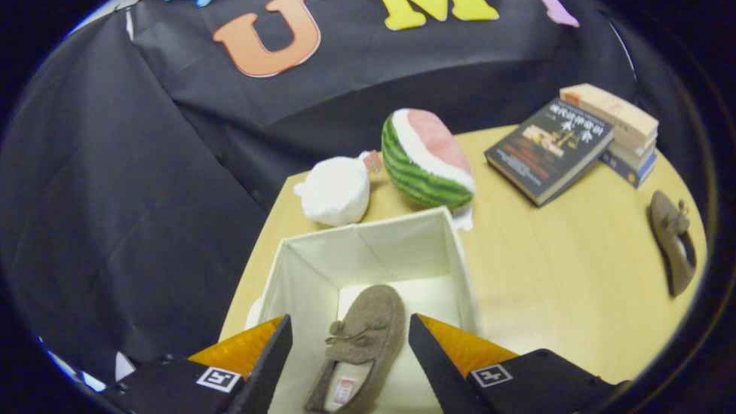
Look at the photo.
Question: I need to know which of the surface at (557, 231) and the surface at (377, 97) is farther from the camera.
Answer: surface at (377, 97)

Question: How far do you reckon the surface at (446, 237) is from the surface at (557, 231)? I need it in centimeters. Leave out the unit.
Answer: 24.0

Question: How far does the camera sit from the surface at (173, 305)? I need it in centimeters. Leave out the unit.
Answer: 55.5

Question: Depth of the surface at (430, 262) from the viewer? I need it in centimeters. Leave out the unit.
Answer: 29.6

